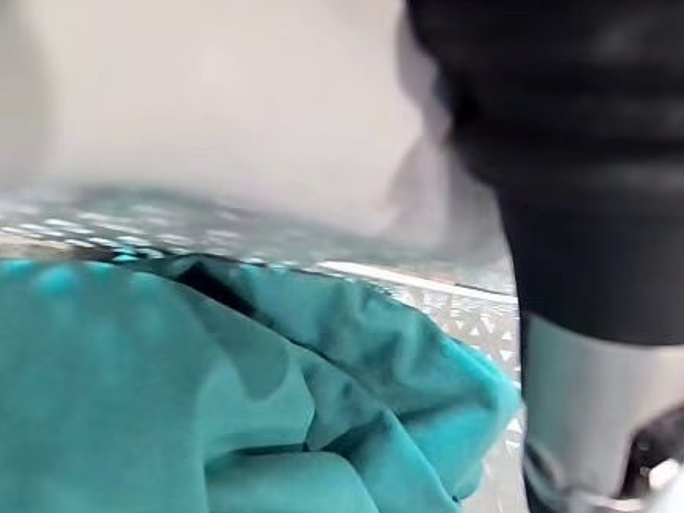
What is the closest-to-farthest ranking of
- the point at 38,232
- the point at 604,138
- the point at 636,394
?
the point at 604,138
the point at 636,394
the point at 38,232

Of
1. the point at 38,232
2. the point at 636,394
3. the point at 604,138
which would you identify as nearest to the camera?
the point at 604,138

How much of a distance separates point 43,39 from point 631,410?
0.09 meters

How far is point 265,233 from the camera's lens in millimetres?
101

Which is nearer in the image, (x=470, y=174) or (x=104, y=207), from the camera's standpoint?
(x=470, y=174)

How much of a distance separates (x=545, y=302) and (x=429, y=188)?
24mm

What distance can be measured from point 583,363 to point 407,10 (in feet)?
0.18

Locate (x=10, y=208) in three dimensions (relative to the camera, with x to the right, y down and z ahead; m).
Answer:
(-0.053, -0.008, 0.076)

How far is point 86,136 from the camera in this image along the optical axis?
59 millimetres

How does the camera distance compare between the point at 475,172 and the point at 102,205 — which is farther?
the point at 102,205

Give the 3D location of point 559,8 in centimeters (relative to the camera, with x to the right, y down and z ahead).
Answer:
(2.1, -2.4, 4.5)

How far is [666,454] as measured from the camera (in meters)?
0.08

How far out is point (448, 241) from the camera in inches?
3.13

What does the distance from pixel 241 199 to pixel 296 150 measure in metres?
0.01

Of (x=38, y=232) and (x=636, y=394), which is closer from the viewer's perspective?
(x=636, y=394)

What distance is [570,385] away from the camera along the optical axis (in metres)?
0.07

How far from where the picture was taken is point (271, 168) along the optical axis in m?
0.06

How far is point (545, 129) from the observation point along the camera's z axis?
0.173 feet

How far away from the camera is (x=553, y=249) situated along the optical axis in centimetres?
6.2

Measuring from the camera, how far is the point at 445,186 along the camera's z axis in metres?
0.07

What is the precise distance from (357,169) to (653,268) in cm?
3.9

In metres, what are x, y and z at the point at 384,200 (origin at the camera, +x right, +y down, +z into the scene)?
(0.006, -0.009, 0.072)
